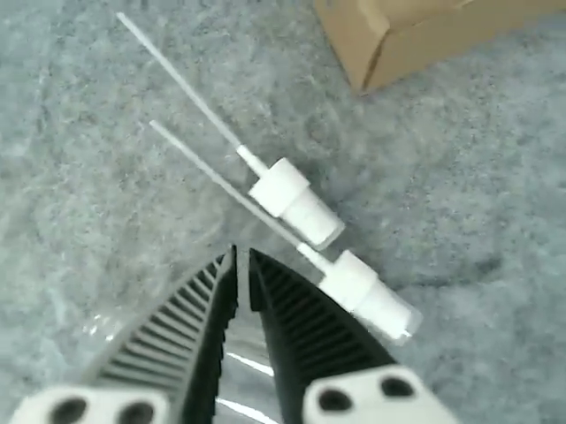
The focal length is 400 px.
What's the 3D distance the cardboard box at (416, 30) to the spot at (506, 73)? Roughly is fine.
approx. 6 cm
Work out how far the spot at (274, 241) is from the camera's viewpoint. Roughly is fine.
approx. 18 cm
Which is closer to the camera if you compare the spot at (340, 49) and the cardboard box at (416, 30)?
the cardboard box at (416, 30)
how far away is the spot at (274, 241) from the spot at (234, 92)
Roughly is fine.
approx. 7 cm
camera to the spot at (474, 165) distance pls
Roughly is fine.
approx. 18 cm
